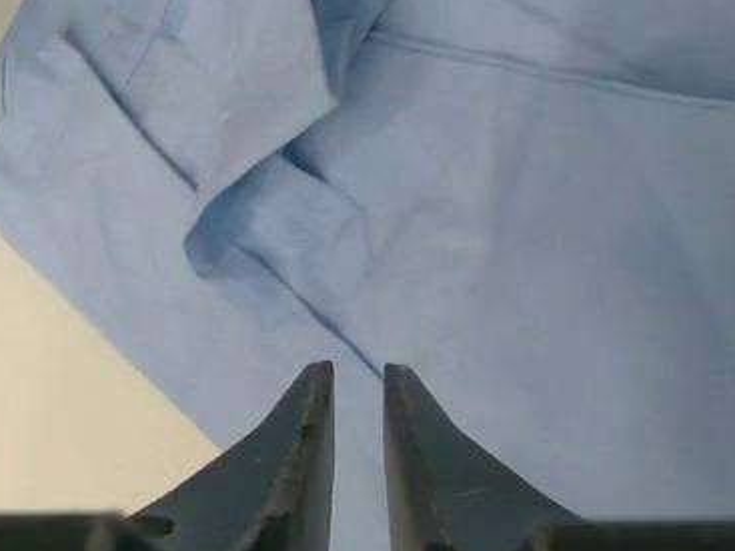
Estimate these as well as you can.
farther from camera (point column 727, row 393 vs point column 403, row 357) ... point column 403, row 357
point column 703, row 363 z-depth ... 23.2 cm
extra depth of point column 45, row 147 over point column 527, row 3 ... 12.6 cm
camera depth of point column 535, row 139 ... 25.9 cm
range to point column 471, row 151 ... 27.1 cm
straight-line distance point column 727, row 393 to point column 703, row 363 ... 1.1 cm
